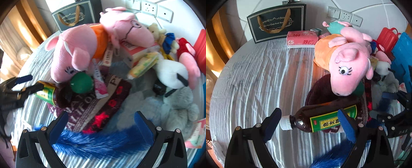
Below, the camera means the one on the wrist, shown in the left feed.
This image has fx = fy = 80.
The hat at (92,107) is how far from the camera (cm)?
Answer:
About 15.0 cm.
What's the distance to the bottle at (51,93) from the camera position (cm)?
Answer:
Maybe 12.1 cm.
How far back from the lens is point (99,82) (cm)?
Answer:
Maybe 16.4 cm.
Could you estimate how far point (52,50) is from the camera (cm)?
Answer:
Around 30.8 cm.
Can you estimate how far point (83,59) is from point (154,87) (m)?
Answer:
I'd say 0.160 m.
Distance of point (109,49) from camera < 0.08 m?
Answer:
no
